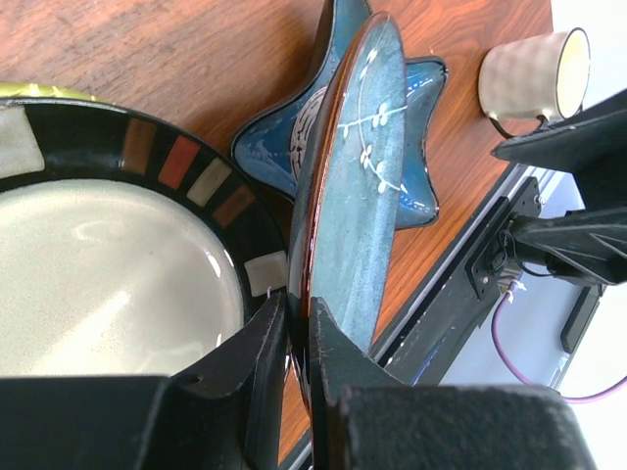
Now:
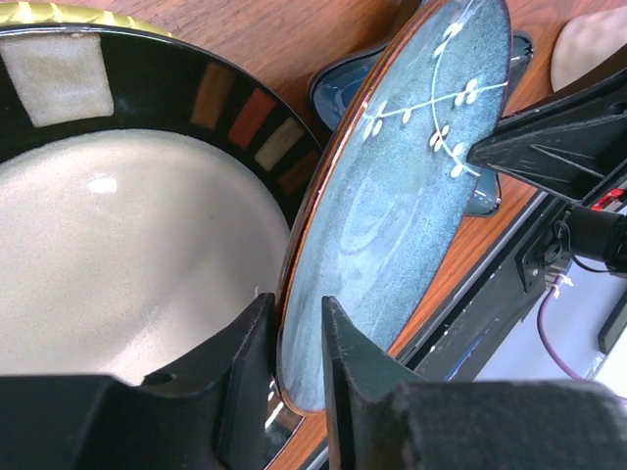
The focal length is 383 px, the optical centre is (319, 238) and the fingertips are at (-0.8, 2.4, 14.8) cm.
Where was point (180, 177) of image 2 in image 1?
[117, 218]
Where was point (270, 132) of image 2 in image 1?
[199, 172]
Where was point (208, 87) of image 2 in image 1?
[133, 139]
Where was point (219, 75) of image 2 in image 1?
[142, 129]
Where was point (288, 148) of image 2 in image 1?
[218, 185]
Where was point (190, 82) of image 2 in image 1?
[115, 136]
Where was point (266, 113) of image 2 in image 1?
[193, 156]
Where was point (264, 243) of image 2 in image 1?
[207, 272]
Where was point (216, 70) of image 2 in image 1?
[138, 125]
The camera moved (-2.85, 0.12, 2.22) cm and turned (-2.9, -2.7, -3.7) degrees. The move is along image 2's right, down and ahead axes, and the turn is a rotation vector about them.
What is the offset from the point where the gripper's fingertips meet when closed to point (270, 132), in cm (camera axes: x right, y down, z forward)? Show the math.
Match in image 1: (199, 172)
Lens distortion: small
With the camera's turn undone = (199, 172) rotated by (2.9, 2.7, 3.7) degrees = (222, 146)
Parallax in x = 222 − 270 = -48 px
Pixels from centre = 222 − 319 = -97 px
Depth = (focal length × move right − pixels from centre × move ahead) / parallax = (383 × (-2.85) − (-97) × 2.22) / (-48) = (-1091.55 − (-215.34)) / (-48) = -876.21 / (-48) = 18.3 cm
Right of the camera = (x − centre x) × depth / focal length = (270 − 319) × 18.3 / 383 = -2.3 cm
Down from the camera = (y − centre y) × depth / focal length = (132 − 238) × 18.3 / 383 = -5.1 cm
From the fingertips = (right, down, depth) − fingertips = (-2.3, -5.1, 18.3) − (-0.8, 2.4, 14.8) = (-1.5, -7.5, 3.5) cm
Between the fingers? no
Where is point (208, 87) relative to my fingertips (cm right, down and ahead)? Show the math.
Match in image 1: (133, 139)
Lens distortion: small
With the camera's turn undone = (133, 139) rotated by (2.9, 2.7, 3.7) degrees = (159, 109)
Parallax in x = 159 − 208 = -49 px
Pixels from centre = 159 − 319 = -160 px
Depth = (focal length × move right − pixels from centre × move ahead) / parallax = (383 × (-2.85) − (-160) × 2.22) / (-49) = (-1091.55 − (-355.2)) / (-49) = -736.35 / (-49) = 15.0 cm
Right of the camera = (x − centre x) × depth / focal length = (208 − 319) × 15.0 / 383 = -4.3 cm
Down from the camera = (y − centre y) × depth / focal length = (87 − 238) × 15.0 / 383 = -5.9 cm
From the fingertips = (right, down, depth) − fingertips = (-4.3, -5.9, 15.0) − (-0.8, 2.4, 14.8) = (-3.5, -8.3, 0.2) cm
Between the fingers? no
